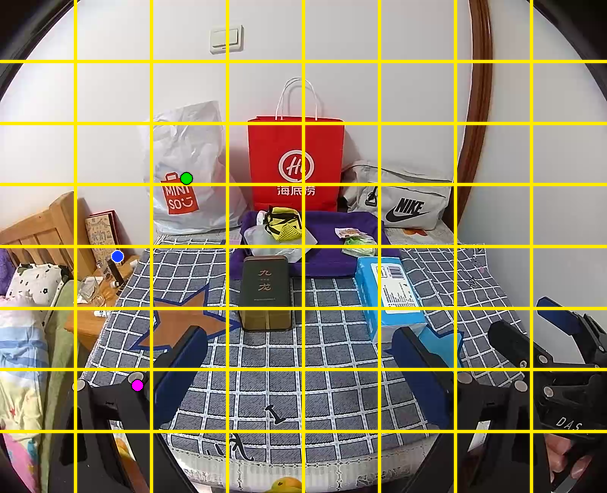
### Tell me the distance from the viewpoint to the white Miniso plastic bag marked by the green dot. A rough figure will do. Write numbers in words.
forty-four centimetres

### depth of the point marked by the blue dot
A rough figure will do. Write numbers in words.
sixty-nine centimetres

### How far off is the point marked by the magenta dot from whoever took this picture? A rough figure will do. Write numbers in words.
six centimetres

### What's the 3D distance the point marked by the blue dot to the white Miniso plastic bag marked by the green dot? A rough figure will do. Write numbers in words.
fifty-four centimetres

